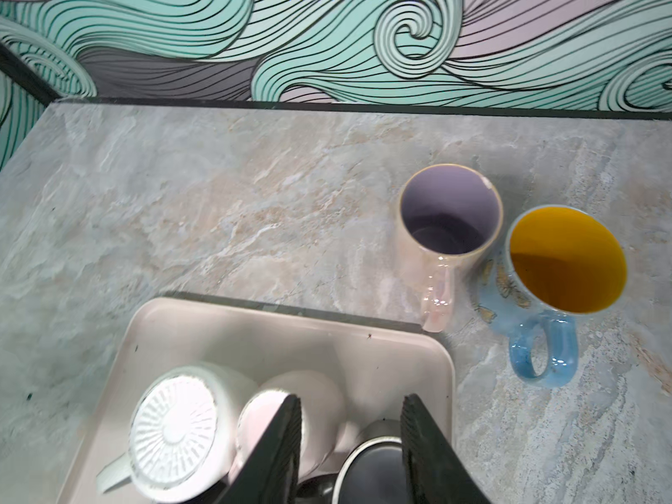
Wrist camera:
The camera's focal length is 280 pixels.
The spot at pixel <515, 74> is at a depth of thirty-nine centimetres.
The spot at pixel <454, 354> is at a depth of thirty centimetres.
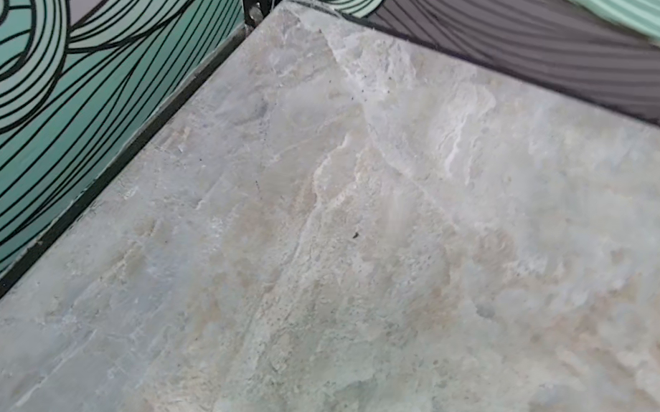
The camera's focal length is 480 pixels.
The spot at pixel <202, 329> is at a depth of twenty-eight centimetres.
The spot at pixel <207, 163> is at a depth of thirty-five centimetres.
